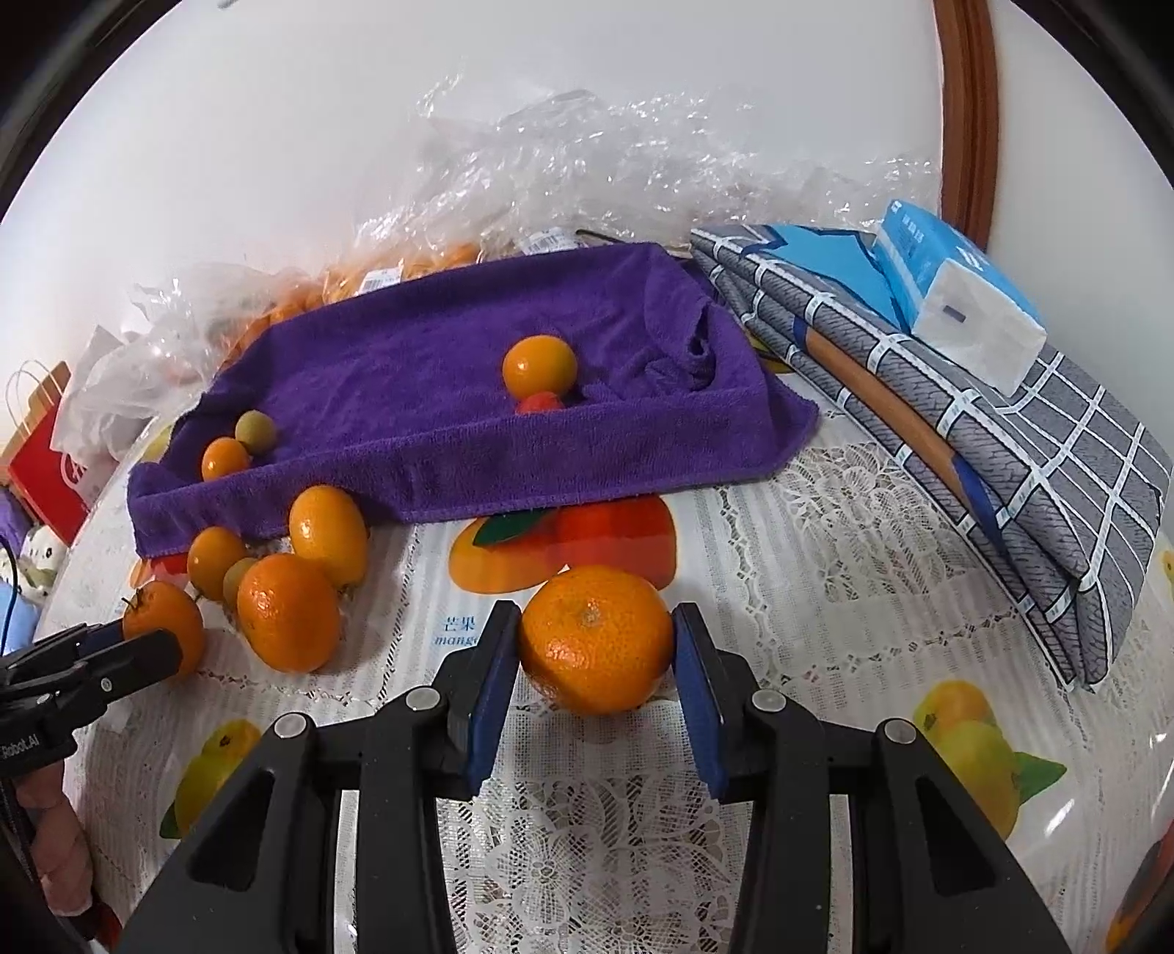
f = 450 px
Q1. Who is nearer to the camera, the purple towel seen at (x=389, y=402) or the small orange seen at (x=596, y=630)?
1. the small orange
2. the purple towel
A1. 1. the small orange

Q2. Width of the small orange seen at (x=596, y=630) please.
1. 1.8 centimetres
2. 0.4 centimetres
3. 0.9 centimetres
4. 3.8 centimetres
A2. 4. 3.8 centimetres

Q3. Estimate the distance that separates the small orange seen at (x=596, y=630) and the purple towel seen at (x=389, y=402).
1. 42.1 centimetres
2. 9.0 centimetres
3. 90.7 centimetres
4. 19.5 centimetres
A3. 4. 19.5 centimetres

